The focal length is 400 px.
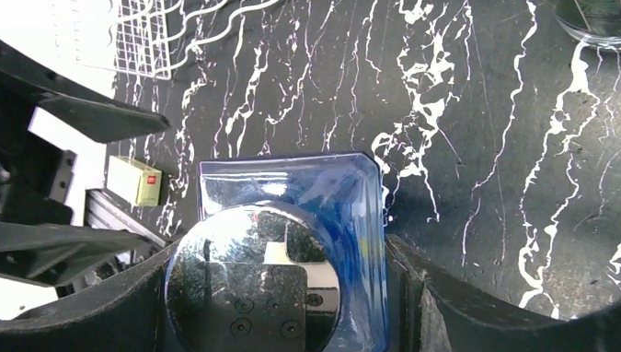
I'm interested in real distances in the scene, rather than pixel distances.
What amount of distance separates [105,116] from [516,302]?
1.071 ft

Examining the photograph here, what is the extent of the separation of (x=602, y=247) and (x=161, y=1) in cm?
61.2

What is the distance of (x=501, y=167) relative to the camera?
0.29 metres

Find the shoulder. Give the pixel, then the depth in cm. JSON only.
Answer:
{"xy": [355, 209], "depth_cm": 11.5}

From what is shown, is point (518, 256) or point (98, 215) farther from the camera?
point (98, 215)

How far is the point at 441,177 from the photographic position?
1.039 feet

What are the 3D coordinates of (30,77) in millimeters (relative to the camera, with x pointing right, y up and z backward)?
(-186, 66, -268)

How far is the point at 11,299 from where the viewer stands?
711 millimetres

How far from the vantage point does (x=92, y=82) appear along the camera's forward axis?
2.397ft

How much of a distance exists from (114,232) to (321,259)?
20.3cm

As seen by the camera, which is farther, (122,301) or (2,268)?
(2,268)

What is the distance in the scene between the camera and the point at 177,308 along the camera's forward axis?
0.10 meters

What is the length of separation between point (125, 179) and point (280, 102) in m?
0.31

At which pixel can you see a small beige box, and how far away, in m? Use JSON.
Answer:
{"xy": [137, 178], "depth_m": 0.580}

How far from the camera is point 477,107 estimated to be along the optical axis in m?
0.30

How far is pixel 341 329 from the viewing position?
0.373 feet

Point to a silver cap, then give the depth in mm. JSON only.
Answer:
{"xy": [254, 287], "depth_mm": 95}

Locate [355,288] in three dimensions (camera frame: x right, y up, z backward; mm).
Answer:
(13, -33, -115)

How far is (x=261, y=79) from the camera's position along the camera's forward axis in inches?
17.95

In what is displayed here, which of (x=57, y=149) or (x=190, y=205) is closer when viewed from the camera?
(x=57, y=149)
